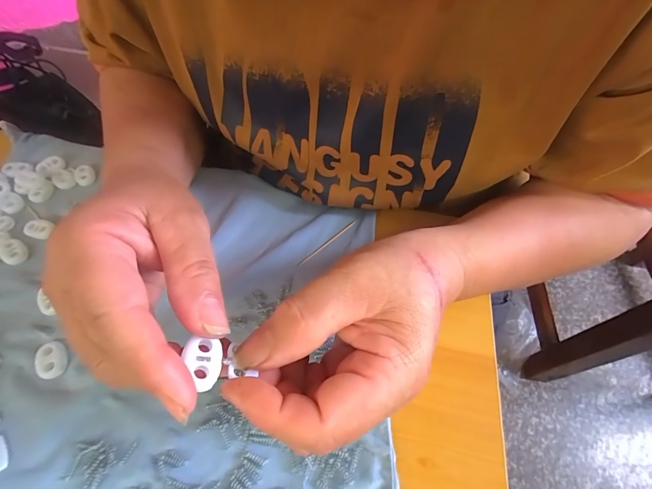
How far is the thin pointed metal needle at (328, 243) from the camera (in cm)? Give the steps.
Edge pixels: (298, 265), (355, 221)
Actual size ≈ 5.8 cm
Size in the image = √((355 − 298)² + (265 − 221)²) = 72 px
Focal length ≈ 330 px
Depth = focal length × actual size / size in the image = 330 × 5.8 / 72 = 26.6 cm
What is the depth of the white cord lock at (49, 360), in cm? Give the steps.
Edge pixels: (51, 341), (51, 379)
Actual size ≈ 2.3 cm
Size in the image = 379 − 341 = 38 px
Depth = focal length × actual size / size in the image = 330 × 2.3 / 38 = 20.0 cm
